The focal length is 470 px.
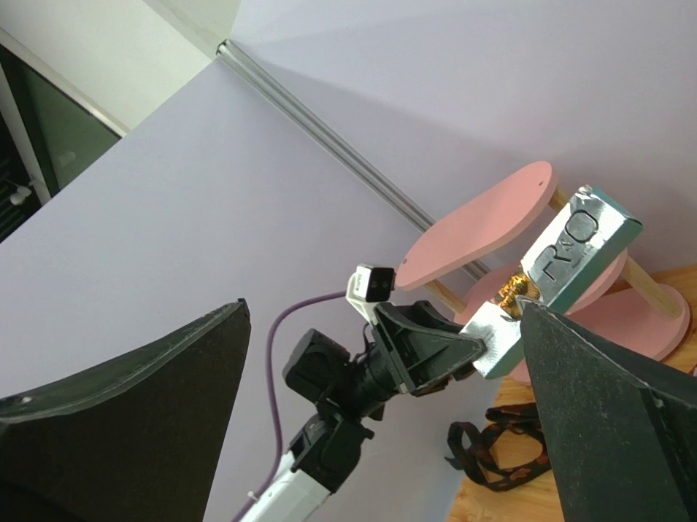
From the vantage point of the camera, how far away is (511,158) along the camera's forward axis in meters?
0.852

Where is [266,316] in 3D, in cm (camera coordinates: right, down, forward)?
(-15.8, 10.8, 93.6)

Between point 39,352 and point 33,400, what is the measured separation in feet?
2.719

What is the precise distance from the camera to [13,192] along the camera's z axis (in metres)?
2.824

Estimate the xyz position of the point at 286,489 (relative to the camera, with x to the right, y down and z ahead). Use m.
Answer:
(-0.065, 0.246, 0.511)

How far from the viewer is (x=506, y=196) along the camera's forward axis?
75.8 centimetres

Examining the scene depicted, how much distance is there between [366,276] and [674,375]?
450 millimetres

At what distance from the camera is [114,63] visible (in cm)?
150.8

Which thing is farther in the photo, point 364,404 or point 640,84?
point 640,84

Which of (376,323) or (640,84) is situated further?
(640,84)

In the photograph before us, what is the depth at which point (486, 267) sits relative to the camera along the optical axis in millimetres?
1118

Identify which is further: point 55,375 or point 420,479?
point 420,479

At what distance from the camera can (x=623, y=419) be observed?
0.257 feet

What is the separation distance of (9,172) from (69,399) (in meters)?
3.241

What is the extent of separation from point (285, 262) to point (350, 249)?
0.154 metres

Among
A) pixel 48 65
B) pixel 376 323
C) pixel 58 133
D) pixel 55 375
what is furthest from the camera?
pixel 58 133

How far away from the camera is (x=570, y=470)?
10.4cm

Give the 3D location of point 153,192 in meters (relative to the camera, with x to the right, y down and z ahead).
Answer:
(-0.358, -0.127, 0.899)

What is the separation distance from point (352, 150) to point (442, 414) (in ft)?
2.068

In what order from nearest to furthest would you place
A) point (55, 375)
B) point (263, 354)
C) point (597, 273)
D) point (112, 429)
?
point (112, 429)
point (597, 273)
point (55, 375)
point (263, 354)

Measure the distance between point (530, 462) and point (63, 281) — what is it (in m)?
0.841

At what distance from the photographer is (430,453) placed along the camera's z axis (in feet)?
3.309

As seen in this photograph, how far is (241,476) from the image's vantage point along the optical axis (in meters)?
0.853
